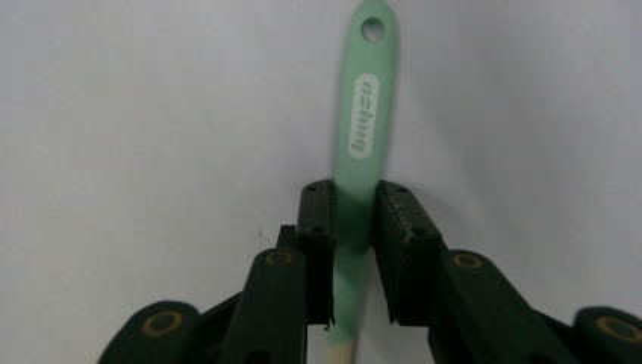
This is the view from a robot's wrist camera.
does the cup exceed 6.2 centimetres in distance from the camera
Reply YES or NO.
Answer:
not in this picture
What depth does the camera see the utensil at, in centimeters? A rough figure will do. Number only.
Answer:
10
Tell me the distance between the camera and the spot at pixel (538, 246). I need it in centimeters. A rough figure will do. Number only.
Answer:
11
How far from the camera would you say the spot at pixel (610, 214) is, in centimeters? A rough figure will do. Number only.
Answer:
11
